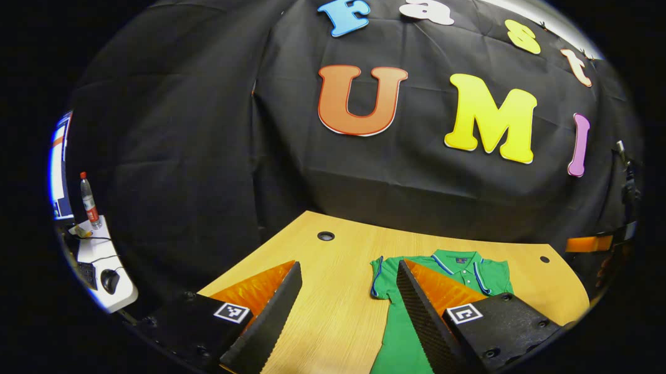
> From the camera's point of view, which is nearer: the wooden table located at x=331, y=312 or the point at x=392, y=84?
wooden table located at x=331, y=312
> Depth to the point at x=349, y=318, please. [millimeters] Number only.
288
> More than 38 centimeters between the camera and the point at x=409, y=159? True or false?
true
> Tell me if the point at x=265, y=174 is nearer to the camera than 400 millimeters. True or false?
false
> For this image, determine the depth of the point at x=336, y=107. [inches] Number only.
24.5
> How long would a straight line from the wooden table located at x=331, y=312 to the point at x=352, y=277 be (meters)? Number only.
0.116
